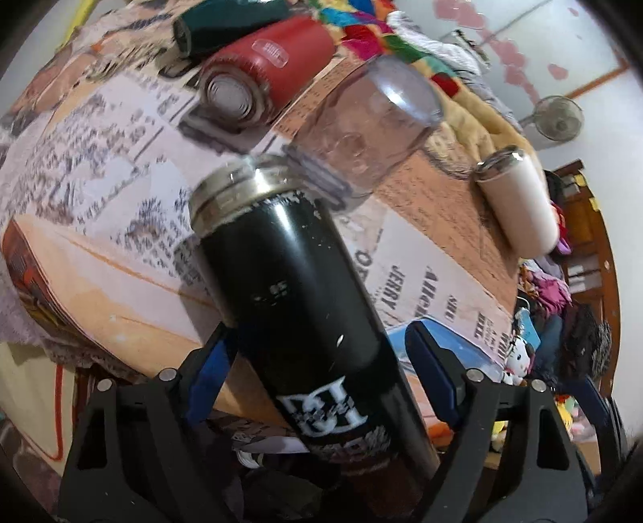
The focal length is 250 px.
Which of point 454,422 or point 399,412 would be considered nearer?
point 454,422

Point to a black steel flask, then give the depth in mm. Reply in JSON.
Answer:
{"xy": [297, 305], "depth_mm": 83}

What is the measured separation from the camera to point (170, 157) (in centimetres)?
12.5

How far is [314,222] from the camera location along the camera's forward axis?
0.300ft

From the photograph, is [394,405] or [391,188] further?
[391,188]

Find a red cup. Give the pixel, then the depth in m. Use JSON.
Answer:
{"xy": [265, 68], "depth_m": 0.103}

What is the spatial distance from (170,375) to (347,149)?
0.473 feet

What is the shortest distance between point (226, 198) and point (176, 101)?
0.130 m

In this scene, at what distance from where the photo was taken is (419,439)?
0.293ft

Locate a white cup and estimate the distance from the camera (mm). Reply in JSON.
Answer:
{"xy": [518, 200], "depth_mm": 218}

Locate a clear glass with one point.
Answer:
(365, 124)

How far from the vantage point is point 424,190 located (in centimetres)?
21.3

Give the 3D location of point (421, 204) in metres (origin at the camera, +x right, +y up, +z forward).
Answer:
(0.090, 0.050, 0.207)

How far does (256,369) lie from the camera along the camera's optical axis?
0.304 ft

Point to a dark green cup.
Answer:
[225, 20]

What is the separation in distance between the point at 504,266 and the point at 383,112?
27.6 centimetres

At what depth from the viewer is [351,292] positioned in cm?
9.3

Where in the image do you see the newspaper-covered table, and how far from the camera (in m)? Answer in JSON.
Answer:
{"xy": [442, 209], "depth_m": 0.220}

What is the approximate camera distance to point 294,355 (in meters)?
0.083

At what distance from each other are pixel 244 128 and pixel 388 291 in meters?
0.155

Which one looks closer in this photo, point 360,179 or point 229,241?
point 229,241

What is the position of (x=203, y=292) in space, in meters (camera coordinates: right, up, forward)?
(-0.064, -0.018, 0.121)

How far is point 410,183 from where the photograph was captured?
8.16 inches
